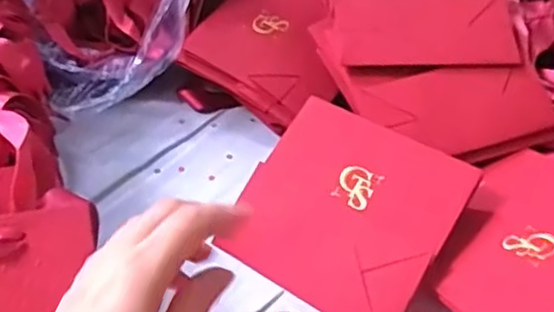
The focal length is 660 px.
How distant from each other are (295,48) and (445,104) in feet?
0.467

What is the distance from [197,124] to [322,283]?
0.206m

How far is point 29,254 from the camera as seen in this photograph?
1.168 ft

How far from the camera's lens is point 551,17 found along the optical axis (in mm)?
597

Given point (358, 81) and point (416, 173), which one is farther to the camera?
point (358, 81)

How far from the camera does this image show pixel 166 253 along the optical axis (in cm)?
28.3

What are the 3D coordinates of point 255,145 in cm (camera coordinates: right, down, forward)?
(-1.9, -1.0, 58.0)

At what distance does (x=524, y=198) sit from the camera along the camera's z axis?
0.486 meters

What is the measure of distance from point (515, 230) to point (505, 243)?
0.013 meters

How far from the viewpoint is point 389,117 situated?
52.6 cm

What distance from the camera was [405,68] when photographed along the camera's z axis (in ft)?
1.767

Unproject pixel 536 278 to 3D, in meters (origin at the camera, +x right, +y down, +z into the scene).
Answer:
(0.160, 0.076, 0.429)

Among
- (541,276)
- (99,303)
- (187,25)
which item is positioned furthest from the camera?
(187,25)

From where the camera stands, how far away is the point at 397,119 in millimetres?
525

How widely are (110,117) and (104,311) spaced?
1.117 ft

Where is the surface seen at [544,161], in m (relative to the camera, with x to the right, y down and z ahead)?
(0.198, 0.004, 0.509)

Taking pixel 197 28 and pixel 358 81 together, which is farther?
pixel 197 28

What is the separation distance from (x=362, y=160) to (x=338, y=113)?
0.042 metres

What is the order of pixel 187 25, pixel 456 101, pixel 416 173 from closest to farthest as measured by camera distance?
pixel 416 173
pixel 456 101
pixel 187 25

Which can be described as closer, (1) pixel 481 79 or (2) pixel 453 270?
(2) pixel 453 270

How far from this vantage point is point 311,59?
58.4 centimetres

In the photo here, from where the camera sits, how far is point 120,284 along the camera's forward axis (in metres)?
0.275

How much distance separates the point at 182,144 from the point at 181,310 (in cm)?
28.5
